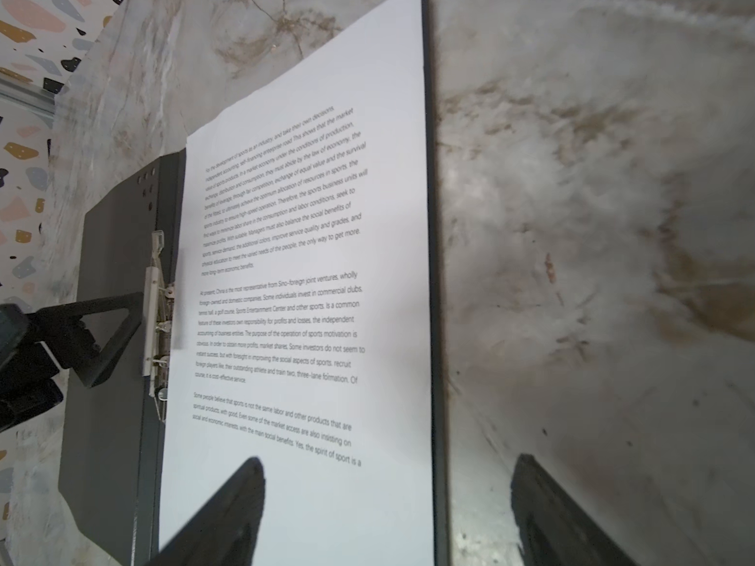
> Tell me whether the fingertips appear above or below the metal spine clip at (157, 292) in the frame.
Below.
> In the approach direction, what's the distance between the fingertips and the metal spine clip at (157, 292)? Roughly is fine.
Approximately 14 cm.
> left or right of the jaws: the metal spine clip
Left.
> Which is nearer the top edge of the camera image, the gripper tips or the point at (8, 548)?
The gripper tips.
